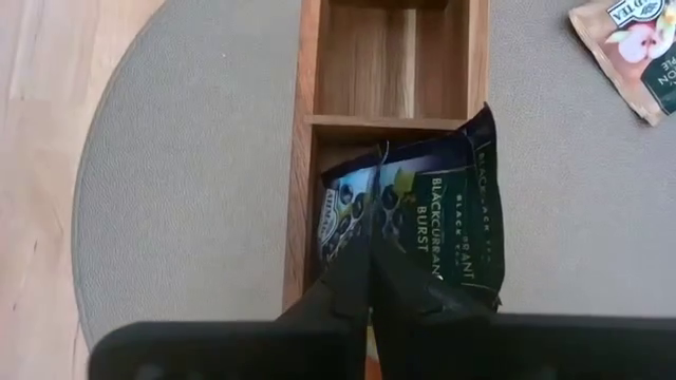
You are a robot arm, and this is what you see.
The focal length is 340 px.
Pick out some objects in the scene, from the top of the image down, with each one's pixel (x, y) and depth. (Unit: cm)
1. beige tea packet: [632, 41]; 18.5 cm
2. wooden box: [370, 72]; 18.4 cm
3. gray placemat: [180, 212]; 19.0 cm

